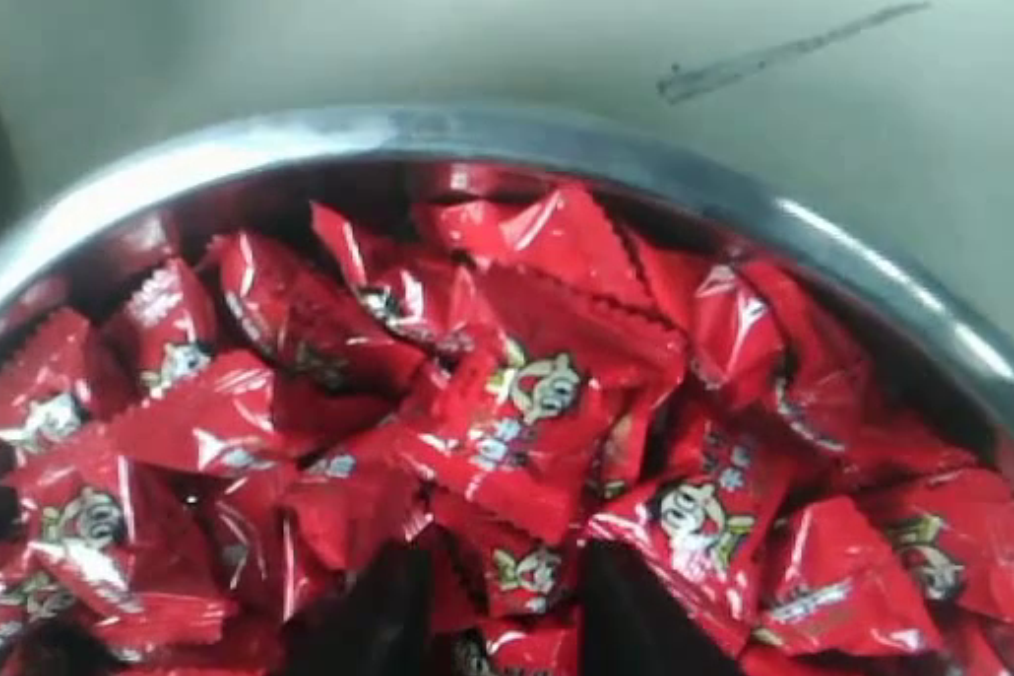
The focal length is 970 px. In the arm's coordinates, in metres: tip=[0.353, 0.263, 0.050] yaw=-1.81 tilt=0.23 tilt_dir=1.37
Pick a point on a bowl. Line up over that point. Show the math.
Bowl: at (353, 154)
Where the gripper would land: (558, 467)
Error right in the image: about -0.030 m
Error up in the image: about 0.049 m
Image right, in the arm's axes = (cos(yaw), sin(yaw)) = (cos(-1.81), sin(-1.81)) = (-0.237, -0.972)
Image up, in the arm's axes = (-sin(yaw), cos(yaw)) = (0.972, -0.237)
Move = error right * image right + error up * image up = -0.030 * (-0.237, -0.972) + 0.049 * (0.972, -0.237) = (0.055, 0.018) m
Goal = tip + move = (0.353, 0.263) + (0.055, 0.018) = (0.408, 0.281) m
Length of the move = sqrt(0.055^2 + 0.018^2) = 0.058 m
Lined up before moving (within 0.02 m)? 0.058 >= 0.02, so no
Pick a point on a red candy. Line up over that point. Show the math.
Red candy: at (961, 539)
Where the gripper would land: (558, 467)
Error right in the image: about 0.062 m
Error up in the image: about -0.005 m
Image right, in the arm's axes = (cos(yaw), sin(yaw)) = (cos(-1.81), sin(-1.81)) = (-0.237, -0.972)
Image up, in the arm's axes = (-sin(yaw), cos(yaw)) = (0.972, -0.237)
Move = error right * image right + error up * image up = 0.062 * (-0.237, -0.972) + (-0.005) * (0.972, -0.237) = (-0.020, -0.059) m
Goal = tip + move = (0.353, 0.263) + (-0.020, -0.059) = (0.333, 0.204) m
Length of the move = sqrt((-0.020)^2 + (-0.059)^2) = 0.062 m
Lined up before moving (within 0.02 m)? 0.062 >= 0.02, so no
